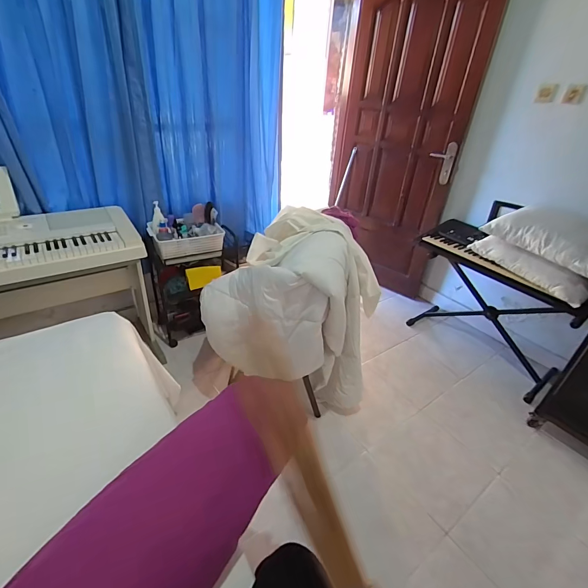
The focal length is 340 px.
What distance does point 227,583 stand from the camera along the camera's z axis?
56.6 centimetres

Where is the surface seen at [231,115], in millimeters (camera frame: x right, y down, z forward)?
(-330, -948, 1793)

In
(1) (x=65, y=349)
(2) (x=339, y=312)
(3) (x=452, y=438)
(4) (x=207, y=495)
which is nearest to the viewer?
(4) (x=207, y=495)

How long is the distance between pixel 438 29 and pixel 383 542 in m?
2.53

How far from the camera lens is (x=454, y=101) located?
6.319 feet

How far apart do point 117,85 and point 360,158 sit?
157.6 centimetres

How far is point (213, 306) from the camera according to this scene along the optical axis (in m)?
1.38

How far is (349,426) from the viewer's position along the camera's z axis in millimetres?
1538

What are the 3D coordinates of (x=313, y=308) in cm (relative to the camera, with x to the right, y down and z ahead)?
(7.0, 5.3, 119.0)

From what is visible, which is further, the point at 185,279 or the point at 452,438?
the point at 185,279

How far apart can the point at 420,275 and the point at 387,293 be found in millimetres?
393

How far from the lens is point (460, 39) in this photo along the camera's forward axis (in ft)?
6.04

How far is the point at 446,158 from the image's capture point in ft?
6.77

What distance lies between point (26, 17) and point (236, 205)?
1181 millimetres

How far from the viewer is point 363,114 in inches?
90.54

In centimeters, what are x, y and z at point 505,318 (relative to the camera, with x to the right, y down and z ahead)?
(135.5, 15.5, 216.2)

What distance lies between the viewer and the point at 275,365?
131.2cm

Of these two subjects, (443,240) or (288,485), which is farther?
(443,240)

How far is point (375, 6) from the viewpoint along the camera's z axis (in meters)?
2.06

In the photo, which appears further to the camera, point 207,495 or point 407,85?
point 407,85

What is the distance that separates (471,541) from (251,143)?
2.08m

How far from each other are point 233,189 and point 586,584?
2.29 metres

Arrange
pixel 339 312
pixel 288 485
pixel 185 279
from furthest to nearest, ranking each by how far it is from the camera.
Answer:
pixel 185 279 → pixel 339 312 → pixel 288 485
